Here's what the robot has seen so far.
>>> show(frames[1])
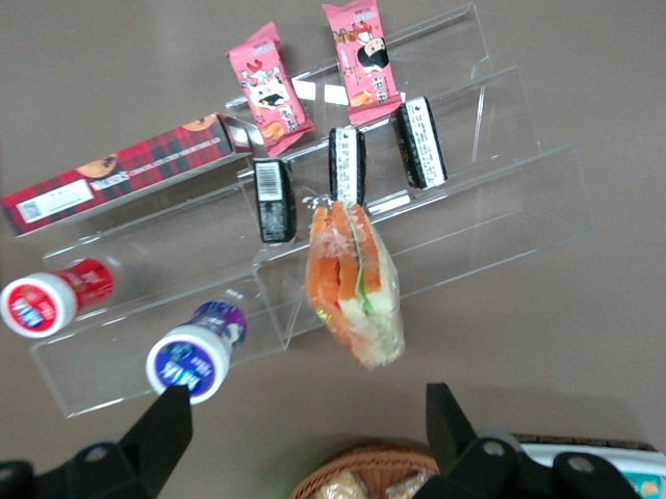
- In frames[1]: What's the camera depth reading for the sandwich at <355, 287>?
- about 25.3 centimetres
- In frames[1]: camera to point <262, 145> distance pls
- about 46.4 centimetres
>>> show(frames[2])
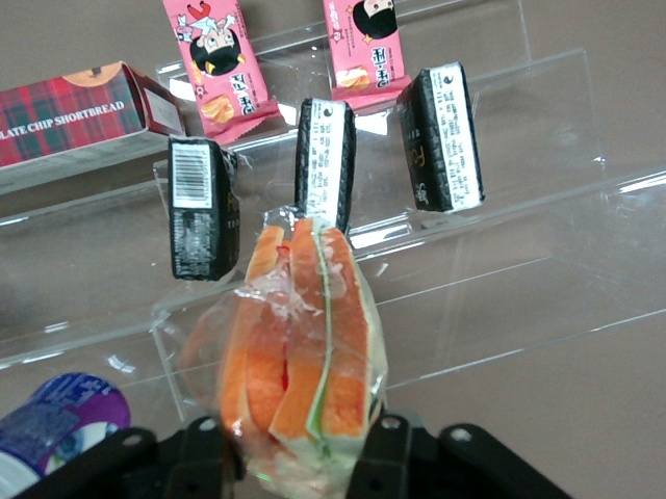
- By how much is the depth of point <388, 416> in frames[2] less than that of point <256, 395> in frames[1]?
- 42.7 centimetres
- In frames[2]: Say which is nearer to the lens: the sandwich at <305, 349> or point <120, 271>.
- the sandwich at <305, 349>
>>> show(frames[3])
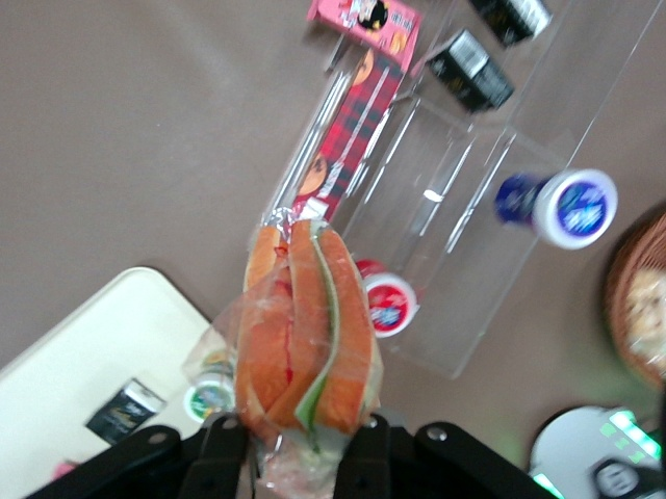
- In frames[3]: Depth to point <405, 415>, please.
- about 57.1 centimetres
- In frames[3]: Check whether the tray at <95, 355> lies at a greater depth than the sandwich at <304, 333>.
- yes
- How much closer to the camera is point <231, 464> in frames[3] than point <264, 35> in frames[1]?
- 31.5 centimetres
